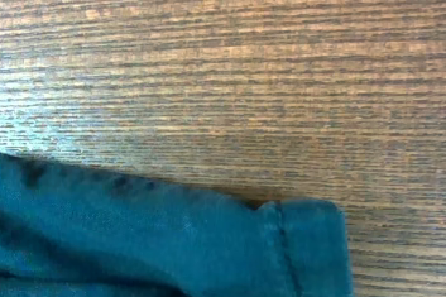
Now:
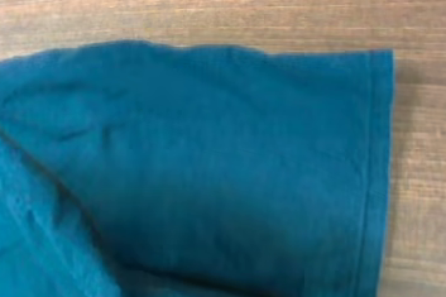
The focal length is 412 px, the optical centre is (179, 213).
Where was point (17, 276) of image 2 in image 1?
out of view
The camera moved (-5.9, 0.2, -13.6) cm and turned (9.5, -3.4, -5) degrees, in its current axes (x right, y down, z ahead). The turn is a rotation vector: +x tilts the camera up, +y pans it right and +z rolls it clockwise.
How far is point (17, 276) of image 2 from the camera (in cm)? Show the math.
In image 1: out of view, so can't triangulate
Depth ≈ 28.5 cm
